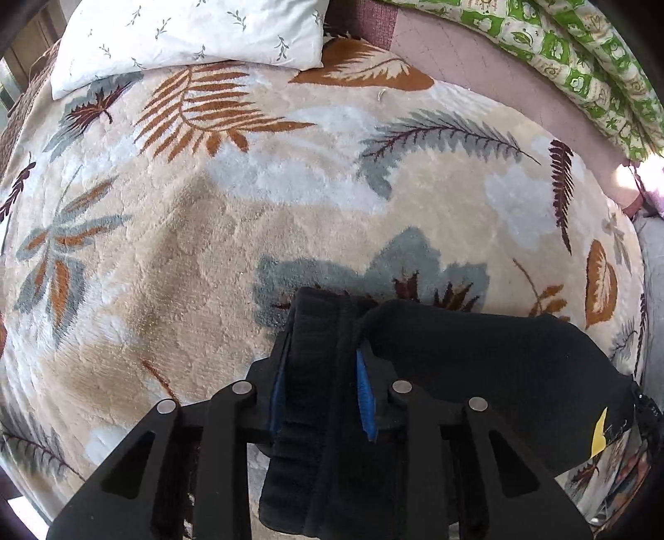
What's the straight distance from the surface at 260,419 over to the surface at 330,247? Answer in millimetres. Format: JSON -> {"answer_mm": 102}
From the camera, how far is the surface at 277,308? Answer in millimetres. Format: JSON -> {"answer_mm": 133}
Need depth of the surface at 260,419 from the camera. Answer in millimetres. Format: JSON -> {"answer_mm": 65}
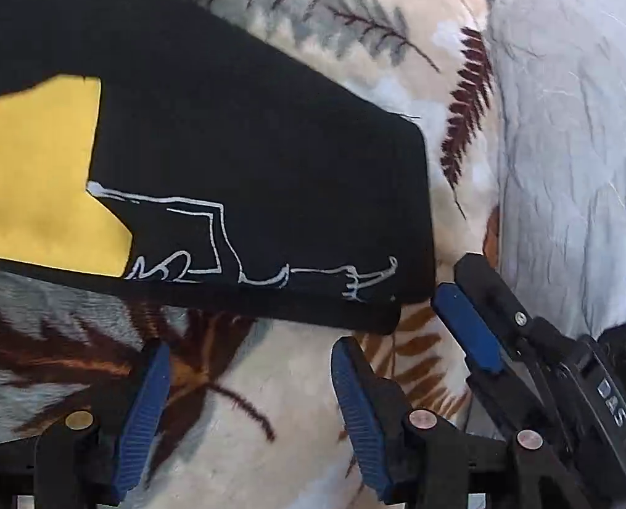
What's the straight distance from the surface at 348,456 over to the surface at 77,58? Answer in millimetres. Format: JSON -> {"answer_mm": 219}
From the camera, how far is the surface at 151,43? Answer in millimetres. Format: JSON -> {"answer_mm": 112}
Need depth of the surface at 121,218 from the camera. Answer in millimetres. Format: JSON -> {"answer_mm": 105}
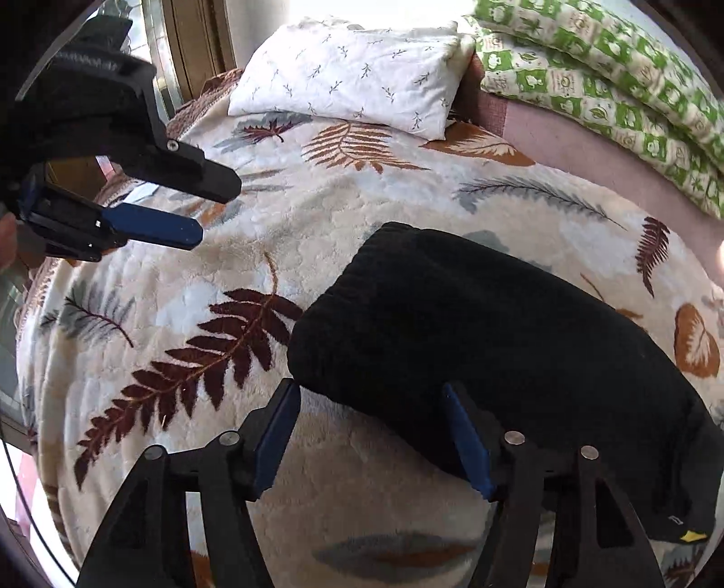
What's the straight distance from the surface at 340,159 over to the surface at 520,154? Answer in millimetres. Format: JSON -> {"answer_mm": 263}
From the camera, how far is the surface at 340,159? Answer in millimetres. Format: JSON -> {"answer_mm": 280}
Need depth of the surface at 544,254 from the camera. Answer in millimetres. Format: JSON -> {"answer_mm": 200}
